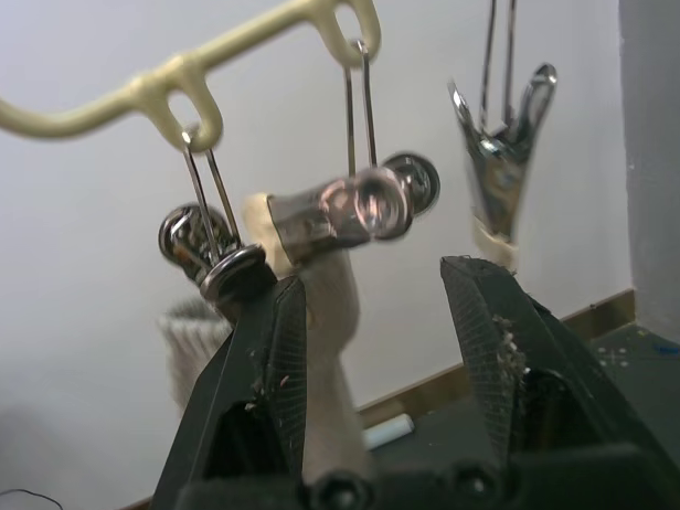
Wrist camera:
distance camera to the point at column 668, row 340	87.9 centimetres
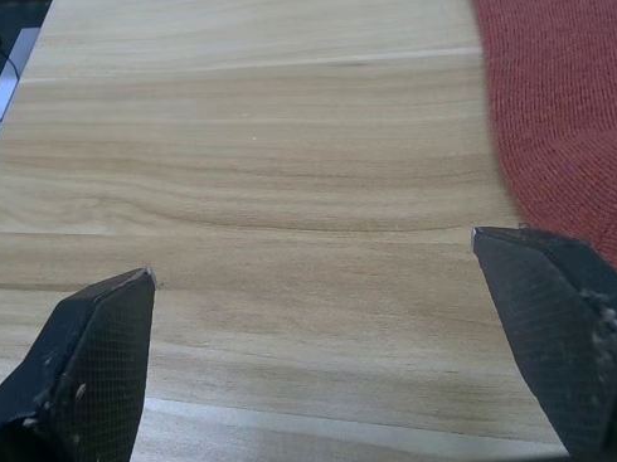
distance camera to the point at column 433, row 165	18.7 centimetres
